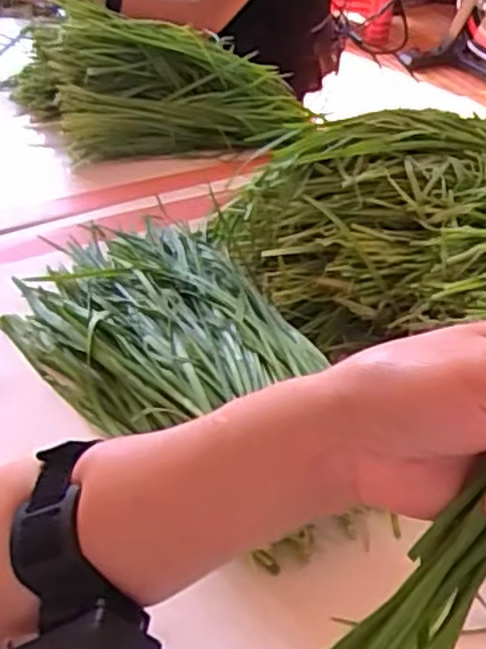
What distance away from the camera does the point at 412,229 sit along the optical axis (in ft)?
1.792

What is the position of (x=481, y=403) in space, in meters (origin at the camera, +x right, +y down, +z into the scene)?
(0.074, 0.024, 0.230)

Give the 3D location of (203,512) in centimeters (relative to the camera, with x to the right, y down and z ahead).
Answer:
(-1.5, 7.2, 29.3)

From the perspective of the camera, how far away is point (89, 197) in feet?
2.306

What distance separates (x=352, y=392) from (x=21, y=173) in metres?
0.584

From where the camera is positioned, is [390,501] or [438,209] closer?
[390,501]

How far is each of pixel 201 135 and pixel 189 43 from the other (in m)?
0.125

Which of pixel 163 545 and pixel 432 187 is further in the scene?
pixel 432 187

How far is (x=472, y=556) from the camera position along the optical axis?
0.840 ft

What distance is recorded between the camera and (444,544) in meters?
0.260

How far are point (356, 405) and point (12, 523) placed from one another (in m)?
0.174

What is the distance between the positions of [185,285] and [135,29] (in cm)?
37.5

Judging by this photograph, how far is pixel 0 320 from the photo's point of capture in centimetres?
57.3

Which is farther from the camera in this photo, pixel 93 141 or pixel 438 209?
pixel 93 141

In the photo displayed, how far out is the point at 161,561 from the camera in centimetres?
31.6

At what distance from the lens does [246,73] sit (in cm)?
84.0

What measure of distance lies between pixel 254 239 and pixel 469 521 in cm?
36.4

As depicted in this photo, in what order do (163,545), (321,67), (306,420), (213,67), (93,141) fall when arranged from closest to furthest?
(306,420), (163,545), (93,141), (213,67), (321,67)

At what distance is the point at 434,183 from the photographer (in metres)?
0.561

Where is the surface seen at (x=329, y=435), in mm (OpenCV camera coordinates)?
(30, 38, 259)

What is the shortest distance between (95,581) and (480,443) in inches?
6.92

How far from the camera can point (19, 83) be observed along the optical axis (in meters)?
0.851

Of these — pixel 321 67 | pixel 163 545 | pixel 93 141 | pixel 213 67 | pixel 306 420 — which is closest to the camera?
pixel 306 420
